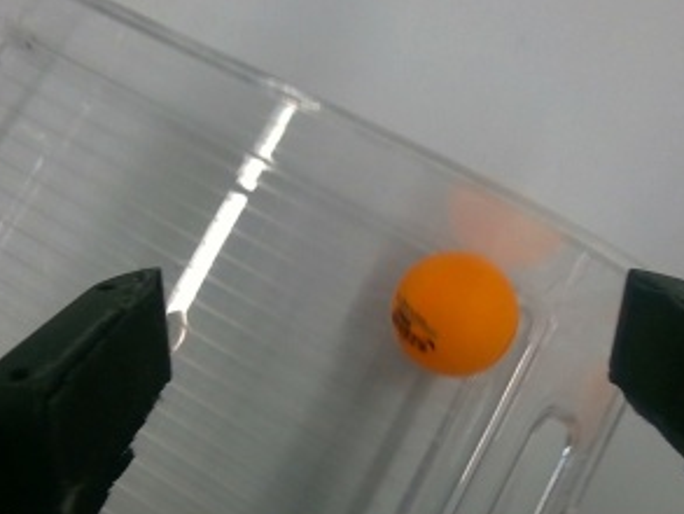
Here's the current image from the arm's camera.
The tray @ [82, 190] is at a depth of 20.8 cm.
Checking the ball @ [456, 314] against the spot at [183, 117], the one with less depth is the ball @ [456, 314].
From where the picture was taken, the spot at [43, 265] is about 20.6 cm away.
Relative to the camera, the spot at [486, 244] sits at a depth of 19.5 cm.
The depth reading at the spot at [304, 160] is 20.4 cm.
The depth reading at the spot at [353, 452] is 18.8 cm.
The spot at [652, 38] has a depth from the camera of 20.0 cm.
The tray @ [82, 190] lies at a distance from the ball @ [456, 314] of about 15.8 cm.
